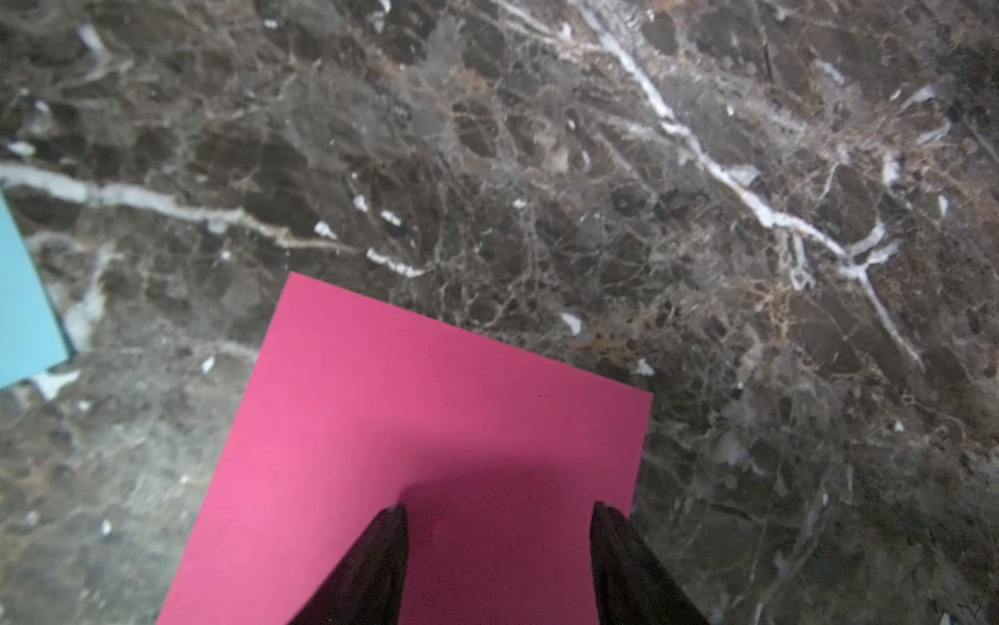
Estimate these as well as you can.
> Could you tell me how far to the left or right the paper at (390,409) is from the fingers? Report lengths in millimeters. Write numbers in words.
left by thirty-one millimetres
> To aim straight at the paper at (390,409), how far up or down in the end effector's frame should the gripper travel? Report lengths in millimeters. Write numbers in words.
up by twenty-two millimetres
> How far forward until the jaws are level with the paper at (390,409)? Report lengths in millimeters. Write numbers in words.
seventeen millimetres
